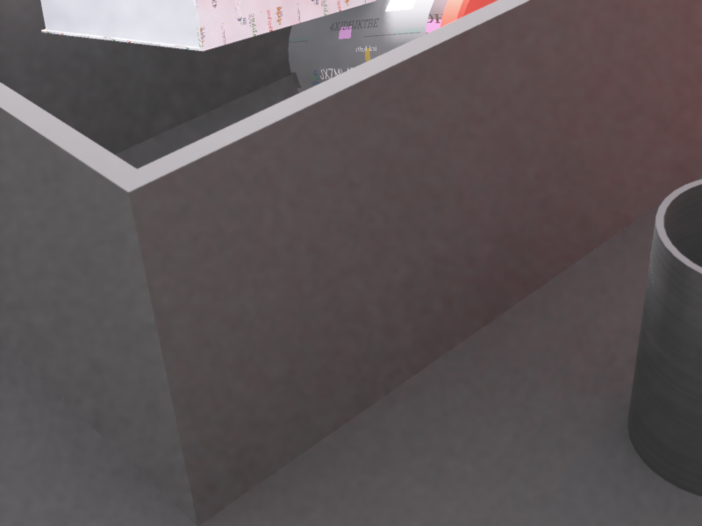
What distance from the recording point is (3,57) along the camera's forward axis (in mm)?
630

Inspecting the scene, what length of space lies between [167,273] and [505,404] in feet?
0.643

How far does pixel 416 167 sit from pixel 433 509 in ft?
0.481

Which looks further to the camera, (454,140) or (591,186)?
(591,186)

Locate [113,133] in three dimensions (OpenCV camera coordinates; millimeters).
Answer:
(-155, -84, 706)

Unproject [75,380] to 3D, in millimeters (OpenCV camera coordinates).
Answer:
(-128, 55, 502)

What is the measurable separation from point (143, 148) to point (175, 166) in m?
0.356

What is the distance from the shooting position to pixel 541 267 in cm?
57.5

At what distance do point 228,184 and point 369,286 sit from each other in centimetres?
10.7

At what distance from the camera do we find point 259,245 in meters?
0.416

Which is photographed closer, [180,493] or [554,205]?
[180,493]

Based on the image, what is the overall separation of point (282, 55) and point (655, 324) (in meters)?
0.420

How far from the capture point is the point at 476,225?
20.25 inches

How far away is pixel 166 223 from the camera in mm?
379

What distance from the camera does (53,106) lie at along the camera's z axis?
0.667 meters

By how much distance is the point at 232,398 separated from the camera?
0.443 meters

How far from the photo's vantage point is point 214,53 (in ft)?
2.415

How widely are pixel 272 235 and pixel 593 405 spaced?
7.35 inches

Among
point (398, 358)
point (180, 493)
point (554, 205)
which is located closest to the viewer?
point (180, 493)

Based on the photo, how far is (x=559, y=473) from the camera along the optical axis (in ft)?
1.561

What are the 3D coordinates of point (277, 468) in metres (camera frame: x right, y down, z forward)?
(-0.033, 0.092, 0.485)

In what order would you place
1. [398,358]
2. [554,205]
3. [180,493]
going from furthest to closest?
[554,205], [398,358], [180,493]
